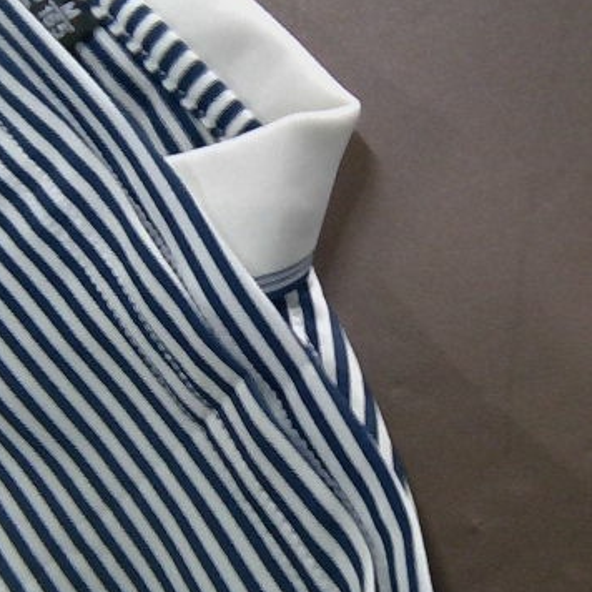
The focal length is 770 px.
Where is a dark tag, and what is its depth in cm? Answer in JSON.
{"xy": [64, 14], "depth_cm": 19.2}
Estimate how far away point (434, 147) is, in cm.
18.5
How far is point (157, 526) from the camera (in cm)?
17.9
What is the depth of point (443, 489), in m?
0.178
